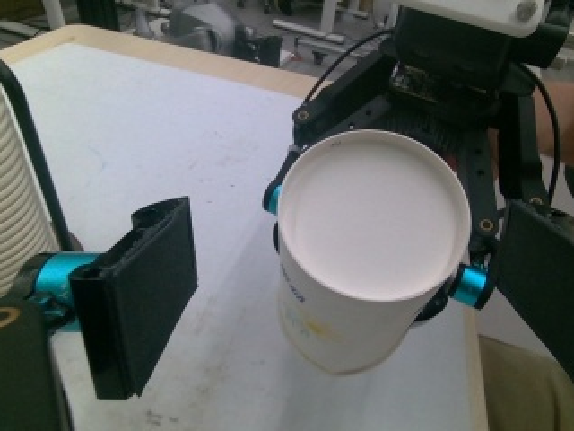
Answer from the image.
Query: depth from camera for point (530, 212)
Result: 8.6 centimetres
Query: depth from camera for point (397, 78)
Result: 17.2 centimetres
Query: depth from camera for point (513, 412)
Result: 30.3 centimetres
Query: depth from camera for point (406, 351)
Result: 23.7 centimetres
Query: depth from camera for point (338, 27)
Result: 278.3 centimetres
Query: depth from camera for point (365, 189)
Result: 11.0 centimetres
